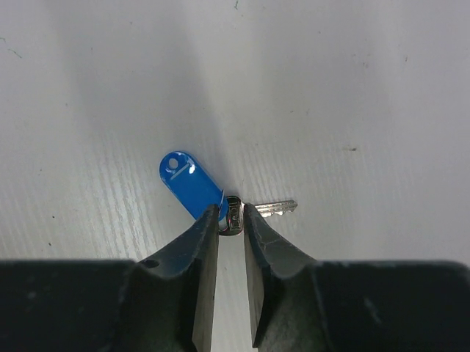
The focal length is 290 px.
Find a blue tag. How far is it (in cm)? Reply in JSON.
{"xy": [181, 174], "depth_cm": 16.1}
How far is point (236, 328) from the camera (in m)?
0.179
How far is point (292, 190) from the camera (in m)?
0.173
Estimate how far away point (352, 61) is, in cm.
16.8
